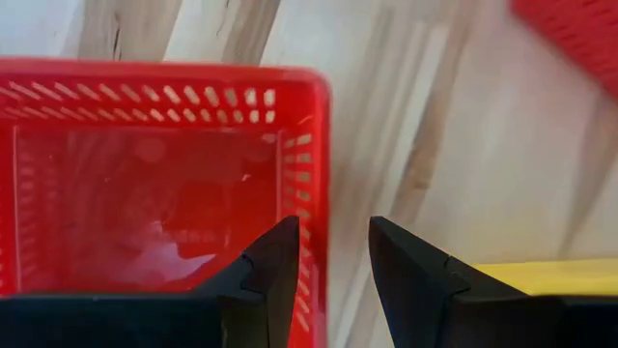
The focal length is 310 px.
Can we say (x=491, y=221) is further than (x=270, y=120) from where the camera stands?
Yes

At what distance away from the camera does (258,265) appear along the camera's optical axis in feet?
0.226

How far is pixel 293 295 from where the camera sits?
8.8 centimetres

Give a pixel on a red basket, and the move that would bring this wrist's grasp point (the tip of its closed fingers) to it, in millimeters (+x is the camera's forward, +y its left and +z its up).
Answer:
(155,184), offset (38, 84, 16)

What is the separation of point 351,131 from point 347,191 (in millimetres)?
31

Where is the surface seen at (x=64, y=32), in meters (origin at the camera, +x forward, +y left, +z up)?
(0.143, 0.115, 0.067)

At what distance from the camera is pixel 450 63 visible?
0.165m

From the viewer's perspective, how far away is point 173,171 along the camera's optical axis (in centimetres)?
14.8

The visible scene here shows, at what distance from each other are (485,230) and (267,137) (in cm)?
12.9

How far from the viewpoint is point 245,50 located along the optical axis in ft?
0.501

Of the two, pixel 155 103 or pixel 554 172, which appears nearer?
pixel 155 103

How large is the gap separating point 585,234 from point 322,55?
183 mm

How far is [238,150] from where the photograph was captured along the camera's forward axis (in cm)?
15.1

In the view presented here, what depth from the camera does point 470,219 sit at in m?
0.172

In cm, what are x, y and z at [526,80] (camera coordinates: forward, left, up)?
(17.0, -11.9, 5.3)

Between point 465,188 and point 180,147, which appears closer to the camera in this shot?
point 180,147

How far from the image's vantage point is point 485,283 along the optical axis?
2.45 inches

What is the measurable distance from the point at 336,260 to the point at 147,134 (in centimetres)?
11.2
